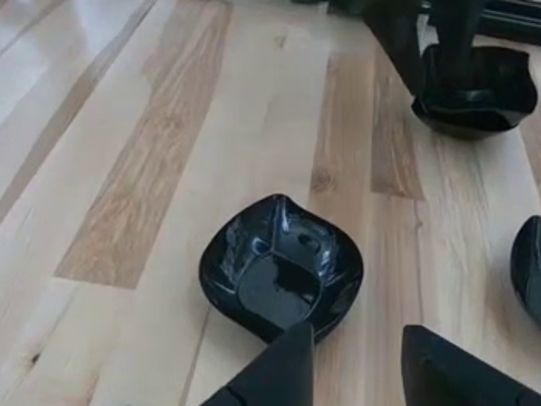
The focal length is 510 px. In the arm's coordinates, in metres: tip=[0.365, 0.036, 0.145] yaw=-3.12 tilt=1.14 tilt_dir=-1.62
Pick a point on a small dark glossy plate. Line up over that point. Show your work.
Small dark glossy plate: pixel (281, 261)
Going straight down, the gripper lands: below the picture
Offset right in the picture ~ -0.010 m
Offset up in the picture ~ 0.138 m
Picture right, in the arm's axes = (cos(yaw), sin(yaw)) = (cos(-3.12), sin(-3.12)) = (-1.000, -0.022)
Picture up, in the arm's axes = (-sin(yaw), cos(yaw)) = (0.022, -1.000)
Move = offset right * picture right + offset up * picture up = -0.010 * (-1.000, -0.022) + 0.138 * (0.022, -1.000) = (0.013, -0.138) m
New position = tip + move = (0.365, 0.036) + (0.013, -0.138) = (0.378, -0.102) m
Distance to move = sqrt(0.013**2 + (-0.138)**2) = 0.139 m
Lined up to begin with (within 0.02 m)? 0.139 >= 0.02, so no
